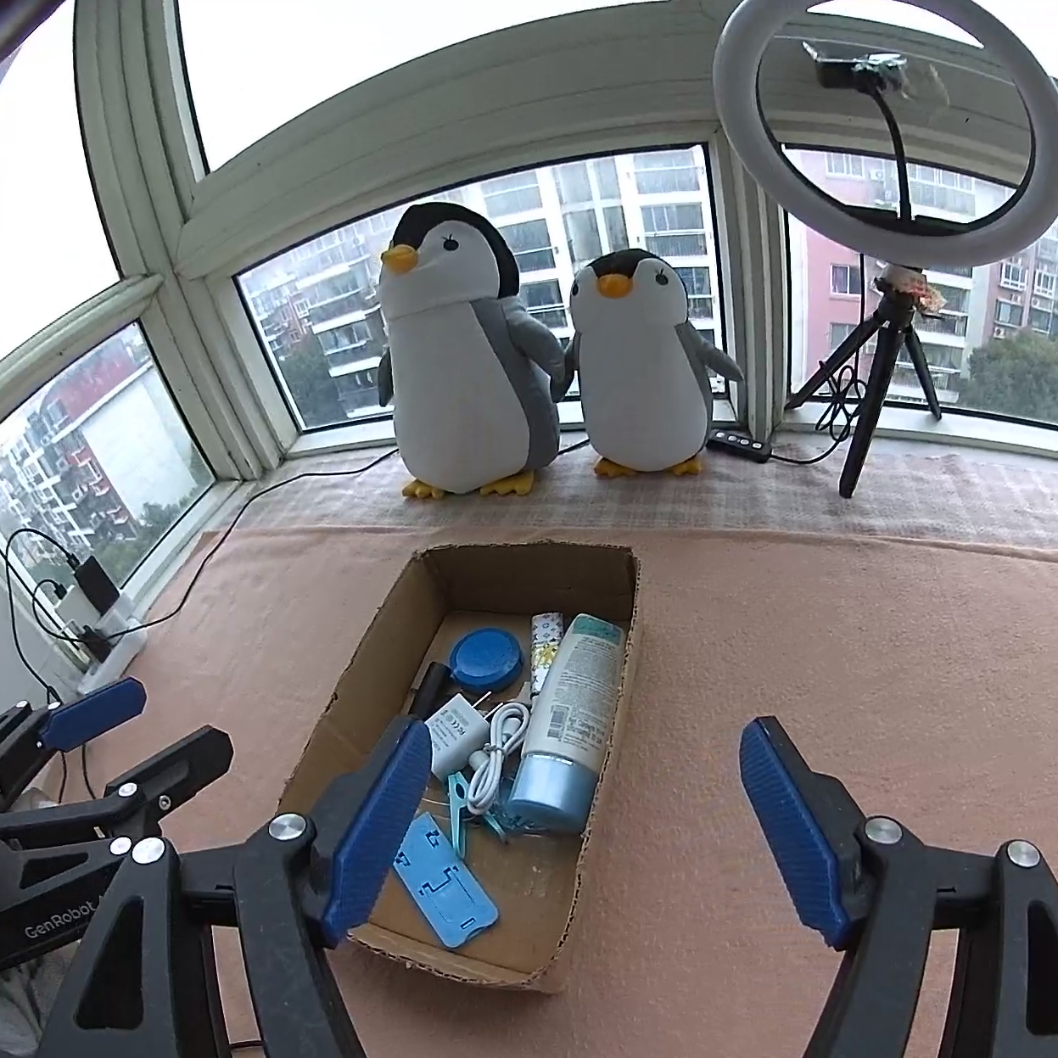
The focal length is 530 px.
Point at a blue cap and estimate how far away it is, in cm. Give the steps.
Position in the image: (555, 790)
Opposite edges: (514, 780), (590, 805)
Span in pixels = √((590 − 514)² + (805 − 780)²) = 80 px
Actual span ≈ 4.0 cm
Distance from the camera = focal length × actual span / span in pixels = 530 × 4.0 / 80 = 26.5 cm
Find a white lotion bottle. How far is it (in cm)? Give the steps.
Position in the image: (579, 698)
Opposite edges: (532, 712), (610, 734)
Span in pixels = √((610 − 532)² + (734 − 712)²) = 81 px
Actual span ≈ 4.3 cm
Distance from the camera = focal length × actual span / span in pixels = 530 × 4.3 / 81 = 28.1 cm
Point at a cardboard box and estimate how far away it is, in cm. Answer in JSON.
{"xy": [451, 590], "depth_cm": 39.0}
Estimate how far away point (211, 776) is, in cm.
13.7
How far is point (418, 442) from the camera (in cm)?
49.5
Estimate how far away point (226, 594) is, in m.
0.492
